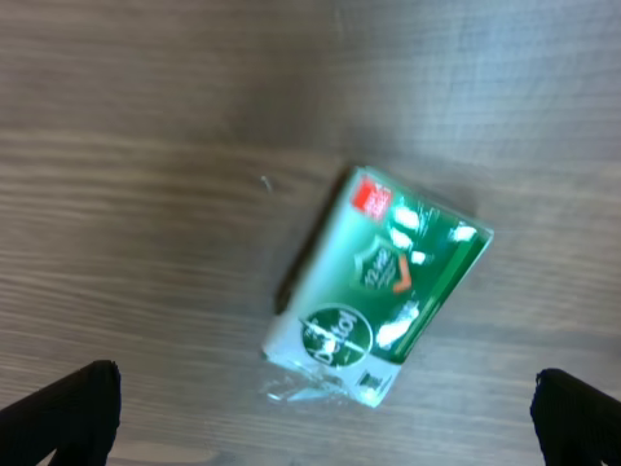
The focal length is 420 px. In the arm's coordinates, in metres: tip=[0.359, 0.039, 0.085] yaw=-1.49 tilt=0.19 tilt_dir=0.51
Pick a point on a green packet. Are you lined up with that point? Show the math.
Green packet: at (396, 251)
Going straight down, the gripper lands at: (341, 278)
Error right in the picture ≈ 0.019 m
Error up in the picture ≈ 0.011 m
Picture right, in the arm's axes = (cos(yaw), sin(yaw)) = (cos(-1.49), sin(-1.49)) = (0.081, -0.997)
Picture up, in the arm's axes = (-sin(yaw), cos(yaw)) = (0.997, 0.081)
Move = error right × picture right + error up × picture up = 0.019 × (0.081, -0.997) + 0.011 × (0.997, 0.081) = (0.013, -0.018) m
New position = tip + move = (0.359, 0.039) + (0.013, -0.018) = (0.372, 0.021) m
Distance to move = √(0.013² + (-0.018)²) = 0.022 m
Lined up (within 0.02 m)? 0.022 ≥ 0.02, so no
